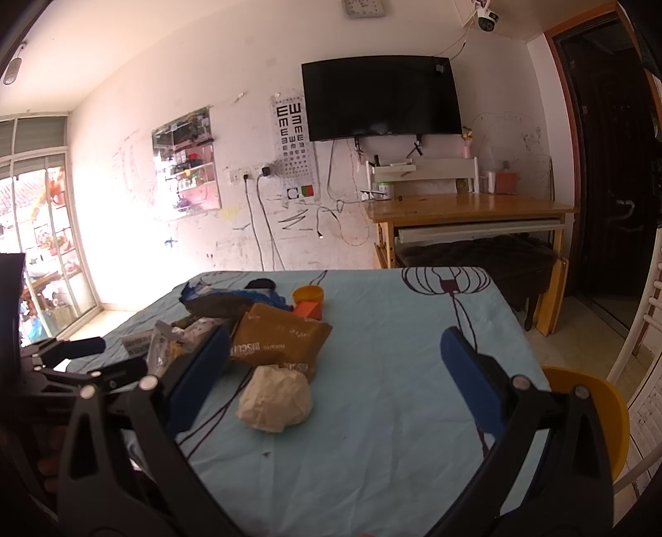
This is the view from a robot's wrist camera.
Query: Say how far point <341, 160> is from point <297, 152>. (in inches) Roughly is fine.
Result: Straight line: 11 in.
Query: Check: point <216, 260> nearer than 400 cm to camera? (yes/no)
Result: yes
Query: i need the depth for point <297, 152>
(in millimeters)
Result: 1502 mm or so.
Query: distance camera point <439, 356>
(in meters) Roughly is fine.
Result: About 0.21 m.
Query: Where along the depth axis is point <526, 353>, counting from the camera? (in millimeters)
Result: The depth is 180 mm.
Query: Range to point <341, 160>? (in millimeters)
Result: Depth: 1499 mm.
